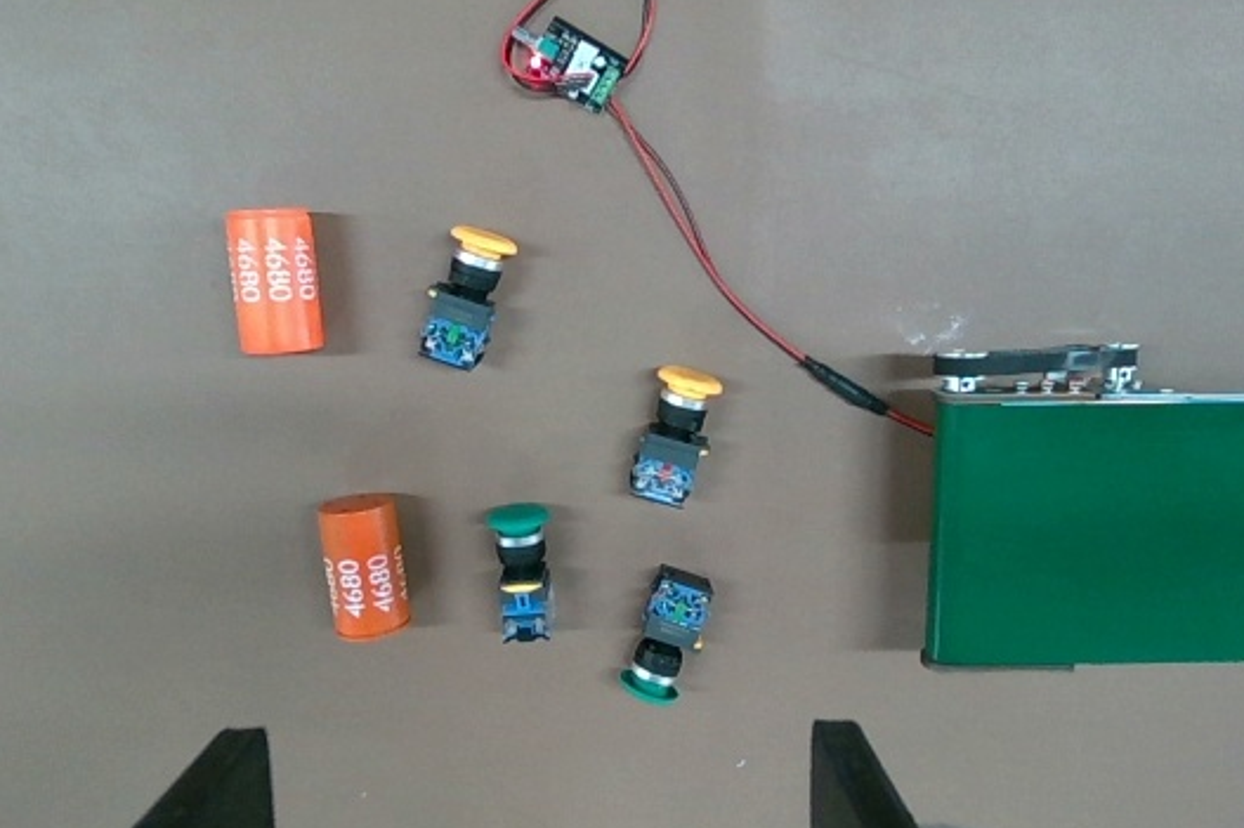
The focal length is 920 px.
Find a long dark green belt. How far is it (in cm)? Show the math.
Location: (1143, 529)
Edges: (1138, 392), (1138, 661)
Apparent size = 661 − 392 = 269 px
Physical size ≈ 15.0 cm
Depth = focal length × physical size / apparent size = 920 × 15.0 / 269 = 51.3 cm
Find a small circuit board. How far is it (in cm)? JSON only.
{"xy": [579, 62], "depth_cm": 51.5}
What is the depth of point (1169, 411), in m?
0.480
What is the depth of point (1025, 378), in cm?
49.3
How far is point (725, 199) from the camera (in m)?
0.536
